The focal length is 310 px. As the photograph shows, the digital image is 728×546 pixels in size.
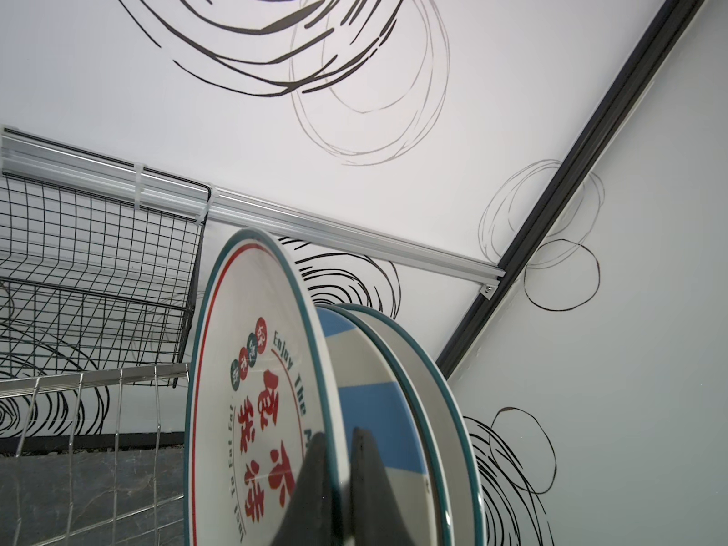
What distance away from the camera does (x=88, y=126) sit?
288 mm

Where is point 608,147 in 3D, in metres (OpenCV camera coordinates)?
(0.383, -0.186, 0.514)

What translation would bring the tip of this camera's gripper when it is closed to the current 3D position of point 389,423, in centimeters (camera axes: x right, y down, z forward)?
(2.0, 1.5, 4.7)

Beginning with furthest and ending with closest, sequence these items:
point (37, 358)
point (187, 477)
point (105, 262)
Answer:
point (37, 358), point (105, 262), point (187, 477)

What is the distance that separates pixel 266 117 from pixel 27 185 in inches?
9.76

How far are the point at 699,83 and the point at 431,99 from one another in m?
0.357

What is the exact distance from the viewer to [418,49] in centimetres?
36.9

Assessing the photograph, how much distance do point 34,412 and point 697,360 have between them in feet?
2.965

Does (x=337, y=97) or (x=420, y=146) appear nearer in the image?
(x=337, y=97)

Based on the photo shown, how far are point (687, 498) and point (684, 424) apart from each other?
0.075 meters

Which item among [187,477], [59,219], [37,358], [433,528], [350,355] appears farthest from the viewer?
[37,358]

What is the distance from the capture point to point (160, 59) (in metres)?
0.286

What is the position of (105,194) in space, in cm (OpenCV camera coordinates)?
(-27.4, -7.8, 29.9)

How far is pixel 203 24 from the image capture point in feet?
0.938

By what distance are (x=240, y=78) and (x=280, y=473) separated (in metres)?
0.350

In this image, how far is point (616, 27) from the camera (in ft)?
1.474

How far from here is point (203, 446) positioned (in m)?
0.201

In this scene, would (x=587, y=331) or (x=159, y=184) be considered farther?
(x=587, y=331)

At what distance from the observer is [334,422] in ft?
0.252

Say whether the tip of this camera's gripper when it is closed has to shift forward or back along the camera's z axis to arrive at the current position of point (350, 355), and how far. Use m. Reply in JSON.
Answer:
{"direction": "forward", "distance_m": 0.073}

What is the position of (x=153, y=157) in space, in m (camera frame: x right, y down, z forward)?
(-0.236, -0.121, 0.321)

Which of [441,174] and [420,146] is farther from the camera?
[441,174]

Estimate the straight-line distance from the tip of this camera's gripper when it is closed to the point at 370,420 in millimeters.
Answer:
57

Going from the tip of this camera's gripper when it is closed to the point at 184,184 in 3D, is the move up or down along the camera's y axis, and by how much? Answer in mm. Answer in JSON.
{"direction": "up", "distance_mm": 140}

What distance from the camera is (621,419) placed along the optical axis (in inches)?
17.35

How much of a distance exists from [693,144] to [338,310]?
1.762ft

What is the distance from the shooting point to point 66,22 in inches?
9.85
